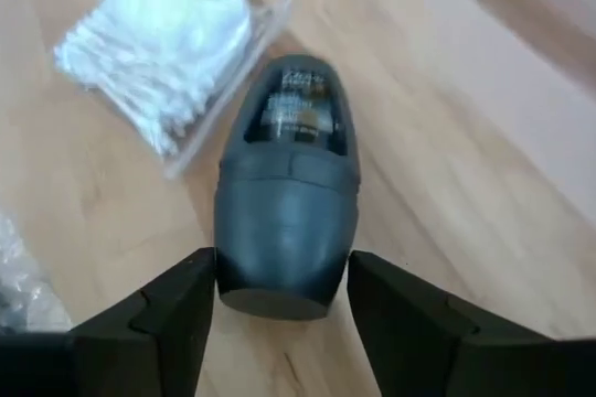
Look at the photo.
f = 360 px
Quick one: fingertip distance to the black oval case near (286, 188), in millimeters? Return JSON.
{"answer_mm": 24}

